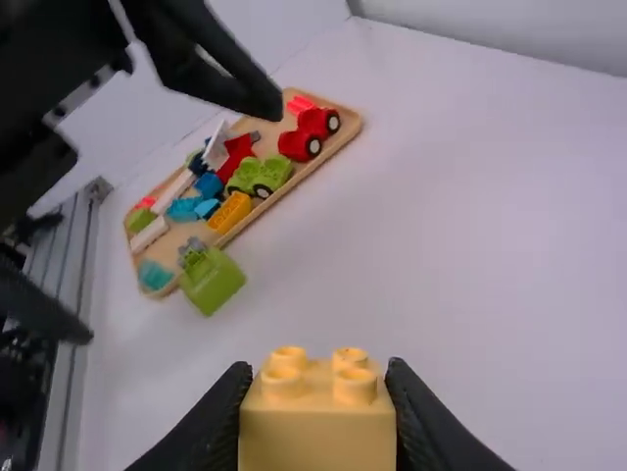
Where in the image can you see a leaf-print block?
not in this picture

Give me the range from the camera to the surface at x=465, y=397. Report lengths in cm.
26.1

